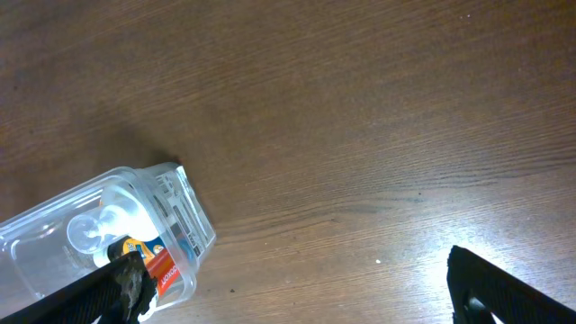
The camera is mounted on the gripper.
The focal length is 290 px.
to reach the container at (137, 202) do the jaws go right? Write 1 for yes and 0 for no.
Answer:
0
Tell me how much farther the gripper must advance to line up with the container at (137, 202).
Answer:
0.136m
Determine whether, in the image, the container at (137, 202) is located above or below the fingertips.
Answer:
above
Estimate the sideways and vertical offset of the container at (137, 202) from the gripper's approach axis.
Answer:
left: 0.126m, down: 0.063m
